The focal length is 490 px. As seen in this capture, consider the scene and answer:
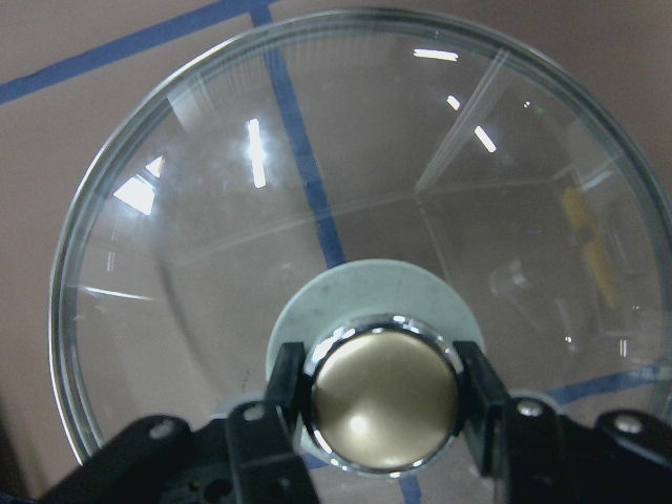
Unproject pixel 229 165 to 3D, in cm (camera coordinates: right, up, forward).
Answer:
(-5.6, 4.6, 25.2)

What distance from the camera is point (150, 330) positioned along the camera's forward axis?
260 mm

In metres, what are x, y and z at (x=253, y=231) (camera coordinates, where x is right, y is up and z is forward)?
(-0.045, 0.012, 0.260)

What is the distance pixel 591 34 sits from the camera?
241 millimetres

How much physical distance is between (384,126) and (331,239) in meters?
0.065

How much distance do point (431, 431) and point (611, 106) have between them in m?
0.202

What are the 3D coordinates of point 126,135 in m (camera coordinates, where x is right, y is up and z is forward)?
(-0.081, 0.045, 0.185)

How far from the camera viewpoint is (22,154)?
0.260 metres

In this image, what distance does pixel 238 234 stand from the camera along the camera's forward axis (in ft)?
0.853

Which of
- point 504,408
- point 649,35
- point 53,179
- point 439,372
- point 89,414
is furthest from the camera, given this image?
point 53,179

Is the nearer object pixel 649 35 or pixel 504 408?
pixel 504 408

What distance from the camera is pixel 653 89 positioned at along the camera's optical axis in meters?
0.241

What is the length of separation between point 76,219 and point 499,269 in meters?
0.197

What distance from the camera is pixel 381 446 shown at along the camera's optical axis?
0.427 ft

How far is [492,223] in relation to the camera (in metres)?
0.252

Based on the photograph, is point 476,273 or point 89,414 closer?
point 89,414

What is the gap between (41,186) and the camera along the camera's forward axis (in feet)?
0.858

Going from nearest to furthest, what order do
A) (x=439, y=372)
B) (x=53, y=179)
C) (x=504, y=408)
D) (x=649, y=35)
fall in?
(x=504, y=408) → (x=439, y=372) → (x=649, y=35) → (x=53, y=179)

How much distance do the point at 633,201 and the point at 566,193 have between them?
0.153 feet

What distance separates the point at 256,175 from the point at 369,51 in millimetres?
84

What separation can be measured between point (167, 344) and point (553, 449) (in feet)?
0.712

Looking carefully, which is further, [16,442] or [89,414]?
[16,442]

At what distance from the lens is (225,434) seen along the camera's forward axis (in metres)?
0.111
